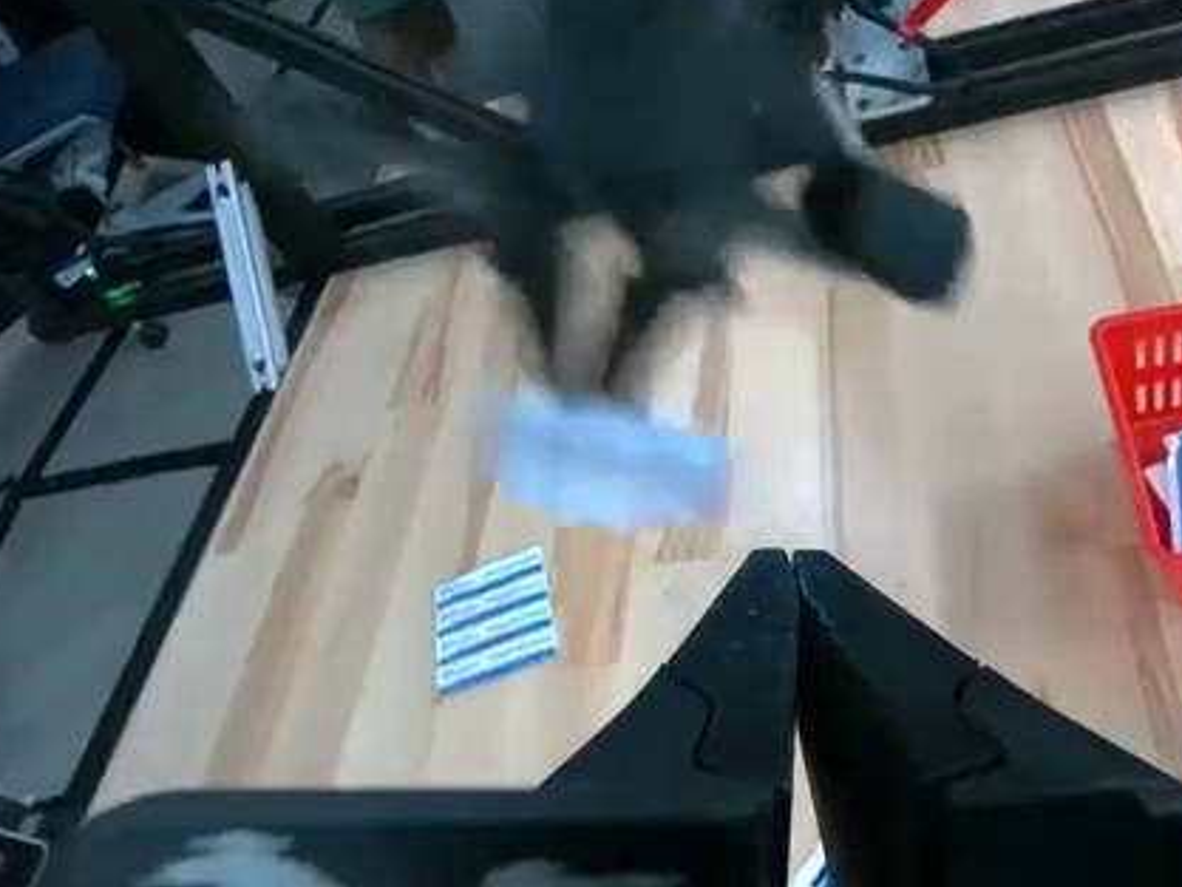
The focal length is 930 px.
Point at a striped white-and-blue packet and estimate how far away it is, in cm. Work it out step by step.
Pixel: (494, 607)
Edges: (435, 640), (550, 599)
Apparent size = √((550 − 435)² + (640 − 599)²) = 122 px
Physical size ≈ 6.1 cm
Distance = focal length × physical size / apparent size = 930 × 6.1 / 122 = 46.5 cm
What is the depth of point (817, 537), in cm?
41.5
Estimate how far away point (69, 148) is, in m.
2.182
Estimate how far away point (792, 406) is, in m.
0.468
